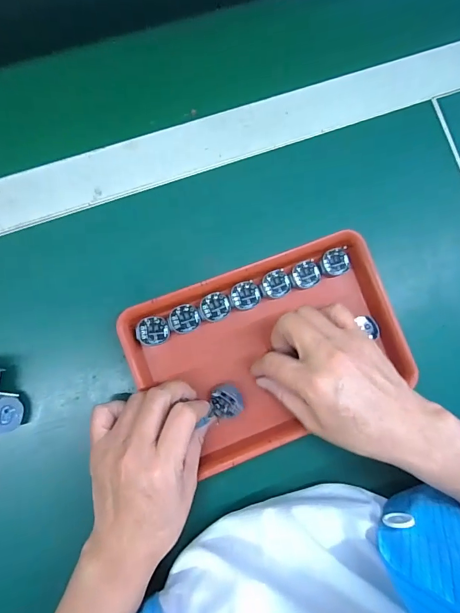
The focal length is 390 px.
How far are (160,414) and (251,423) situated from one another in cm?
10.1

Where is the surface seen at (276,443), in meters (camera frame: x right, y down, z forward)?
(0.040, 0.118, 0.335)

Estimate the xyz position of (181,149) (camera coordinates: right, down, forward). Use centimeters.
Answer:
(-4.7, -15.1, 37.0)

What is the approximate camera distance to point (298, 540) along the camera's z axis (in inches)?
10.57

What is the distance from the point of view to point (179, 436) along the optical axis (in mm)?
273

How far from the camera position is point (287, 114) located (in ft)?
1.274

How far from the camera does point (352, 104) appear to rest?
391 mm

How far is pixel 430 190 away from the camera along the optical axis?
400 mm

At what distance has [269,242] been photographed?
20.48 inches

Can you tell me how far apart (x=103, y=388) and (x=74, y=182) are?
191 mm

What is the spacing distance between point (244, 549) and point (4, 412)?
21.8 cm

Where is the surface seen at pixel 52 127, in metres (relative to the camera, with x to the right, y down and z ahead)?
(-0.206, -0.209, 0.443)

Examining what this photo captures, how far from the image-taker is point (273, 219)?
51.3 cm

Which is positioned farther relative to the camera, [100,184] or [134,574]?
[100,184]

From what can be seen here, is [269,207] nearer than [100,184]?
No

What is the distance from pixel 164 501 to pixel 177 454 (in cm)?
3.2

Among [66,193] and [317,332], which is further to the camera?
[66,193]

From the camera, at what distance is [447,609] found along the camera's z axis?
18.1 cm

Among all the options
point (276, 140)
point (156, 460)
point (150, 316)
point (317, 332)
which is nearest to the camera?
point (156, 460)

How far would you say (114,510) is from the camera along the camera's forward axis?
274mm

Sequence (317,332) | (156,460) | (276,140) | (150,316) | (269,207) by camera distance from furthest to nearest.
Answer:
(269,207), (276,140), (150,316), (317,332), (156,460)

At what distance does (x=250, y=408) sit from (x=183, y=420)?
95mm

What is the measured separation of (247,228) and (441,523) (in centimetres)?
37.6
